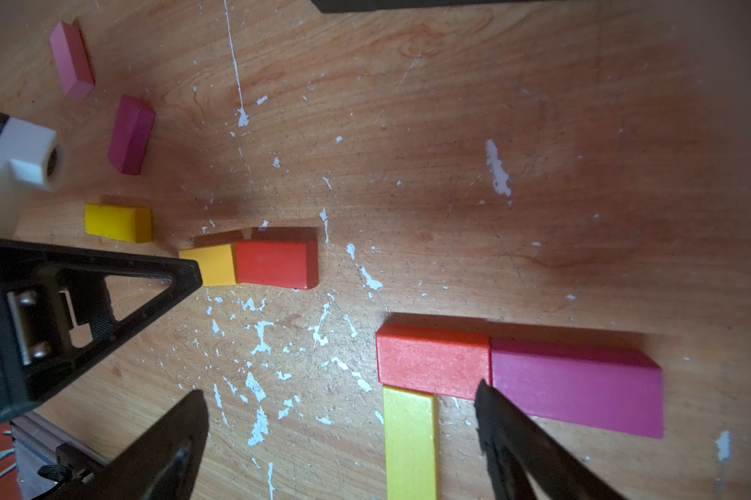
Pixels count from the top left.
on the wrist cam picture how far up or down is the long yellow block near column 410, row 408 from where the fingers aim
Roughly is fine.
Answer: down 6 cm
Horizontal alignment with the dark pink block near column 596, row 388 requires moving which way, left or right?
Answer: right
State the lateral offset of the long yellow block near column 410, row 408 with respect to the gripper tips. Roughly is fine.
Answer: right 4 cm
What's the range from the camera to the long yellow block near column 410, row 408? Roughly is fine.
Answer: approx. 16 cm
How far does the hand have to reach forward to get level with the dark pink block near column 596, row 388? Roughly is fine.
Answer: approx. 2 cm
